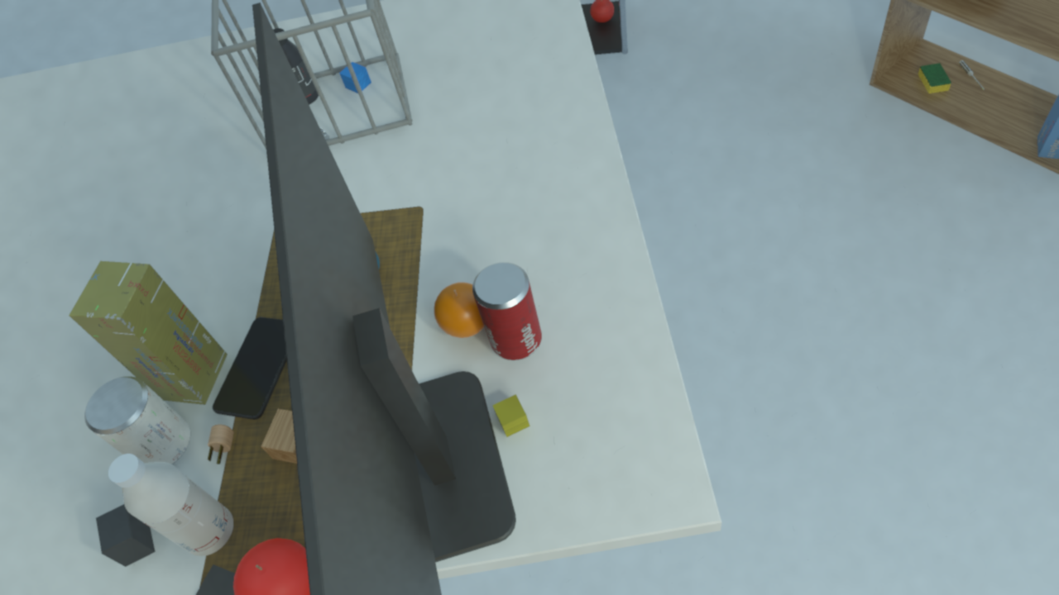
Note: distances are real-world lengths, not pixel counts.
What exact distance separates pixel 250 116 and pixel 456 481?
2.115 feet

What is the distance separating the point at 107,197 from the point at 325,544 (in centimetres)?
104.3

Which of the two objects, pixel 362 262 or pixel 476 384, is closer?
pixel 362 262

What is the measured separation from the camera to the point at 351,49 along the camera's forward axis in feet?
4.65

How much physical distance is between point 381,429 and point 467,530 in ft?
0.74

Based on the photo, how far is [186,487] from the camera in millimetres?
847

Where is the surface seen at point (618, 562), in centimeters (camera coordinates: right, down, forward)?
(18.7, 55.7, 171.4)

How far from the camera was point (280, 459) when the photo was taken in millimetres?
971

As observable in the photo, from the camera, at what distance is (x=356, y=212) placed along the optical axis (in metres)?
0.96

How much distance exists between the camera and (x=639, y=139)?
2.41 metres

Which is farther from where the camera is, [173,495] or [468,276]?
[468,276]

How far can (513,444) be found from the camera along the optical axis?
3.104ft

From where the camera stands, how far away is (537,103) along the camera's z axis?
127.1cm

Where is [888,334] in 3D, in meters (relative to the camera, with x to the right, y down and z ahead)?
(0.849, 0.087, 1.928)

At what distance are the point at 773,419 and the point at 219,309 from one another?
4.081ft

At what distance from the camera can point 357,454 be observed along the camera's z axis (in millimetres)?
598

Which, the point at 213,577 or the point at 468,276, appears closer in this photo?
the point at 213,577
